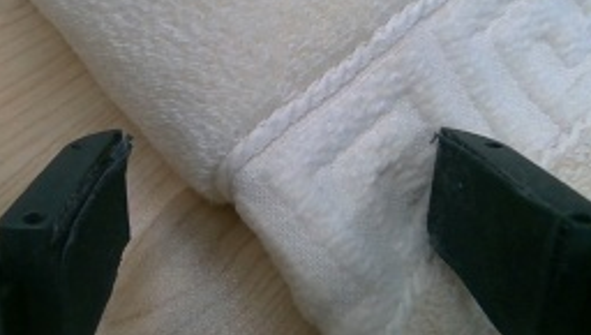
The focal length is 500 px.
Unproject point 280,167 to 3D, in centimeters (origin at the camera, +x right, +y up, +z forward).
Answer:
(-0.3, 0.0, 8.7)

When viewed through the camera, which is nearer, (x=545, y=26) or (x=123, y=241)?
(x=123, y=241)

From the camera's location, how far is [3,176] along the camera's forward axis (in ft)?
0.401

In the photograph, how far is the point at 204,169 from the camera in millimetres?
103

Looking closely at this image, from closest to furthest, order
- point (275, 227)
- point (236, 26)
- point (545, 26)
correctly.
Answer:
point (275, 227), point (236, 26), point (545, 26)

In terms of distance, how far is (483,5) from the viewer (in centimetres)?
12.4

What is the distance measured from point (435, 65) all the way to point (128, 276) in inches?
3.27

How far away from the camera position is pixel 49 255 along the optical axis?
0.206 feet

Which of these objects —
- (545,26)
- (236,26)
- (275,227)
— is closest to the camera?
(275,227)

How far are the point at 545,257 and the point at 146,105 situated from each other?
7.2 centimetres

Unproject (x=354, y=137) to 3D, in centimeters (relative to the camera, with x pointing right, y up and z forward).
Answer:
(1.0, 0.5, 9.2)

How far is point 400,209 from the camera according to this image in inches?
3.74

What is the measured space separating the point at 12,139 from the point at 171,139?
0.057 metres

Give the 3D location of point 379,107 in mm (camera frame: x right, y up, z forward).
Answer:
(15, 11, 94)

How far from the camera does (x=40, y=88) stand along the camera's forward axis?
13.5 centimetres

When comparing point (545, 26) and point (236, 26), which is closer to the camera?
point (236, 26)

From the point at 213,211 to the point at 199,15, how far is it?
5.0cm

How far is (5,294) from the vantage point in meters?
0.061

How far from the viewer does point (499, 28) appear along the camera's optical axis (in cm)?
12.4

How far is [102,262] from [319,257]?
1.43 inches

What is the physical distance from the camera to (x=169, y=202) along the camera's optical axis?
127 millimetres

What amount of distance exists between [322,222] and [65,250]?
0.042 meters
